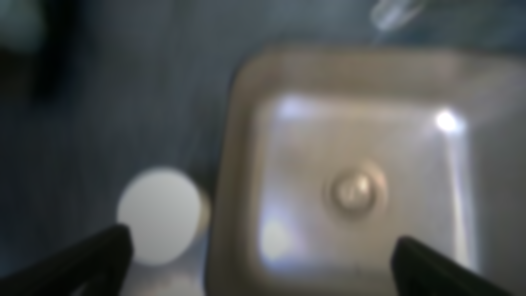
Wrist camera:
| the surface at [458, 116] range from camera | 50 centimeters. |
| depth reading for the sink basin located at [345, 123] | 54 centimeters. |
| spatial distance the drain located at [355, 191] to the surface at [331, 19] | 31 centimeters. |
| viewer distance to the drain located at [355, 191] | 52 centimeters. |
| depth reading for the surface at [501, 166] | 43 centimeters. |
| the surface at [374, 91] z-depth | 49 centimeters. |
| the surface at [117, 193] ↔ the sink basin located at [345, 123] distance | 42 centimeters. |
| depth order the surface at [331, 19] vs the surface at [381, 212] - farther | The surface at [381, 212]. |
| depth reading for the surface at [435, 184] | 51 centimeters. |
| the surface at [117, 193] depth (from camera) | 34 centimeters. |
